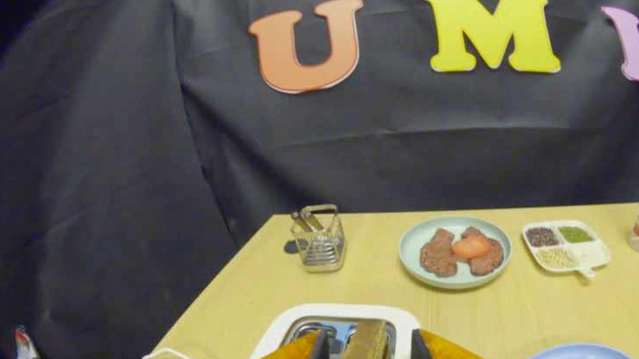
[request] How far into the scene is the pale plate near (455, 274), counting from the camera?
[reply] Around 37.4 cm.
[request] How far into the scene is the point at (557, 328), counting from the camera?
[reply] Around 20.8 cm.
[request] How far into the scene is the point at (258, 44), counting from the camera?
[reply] Around 69.6 cm.
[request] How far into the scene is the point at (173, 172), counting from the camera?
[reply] Around 72.0 cm.
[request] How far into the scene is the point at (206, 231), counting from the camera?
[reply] Around 79.6 cm.
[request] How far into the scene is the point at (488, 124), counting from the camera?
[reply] Around 58.9 cm.
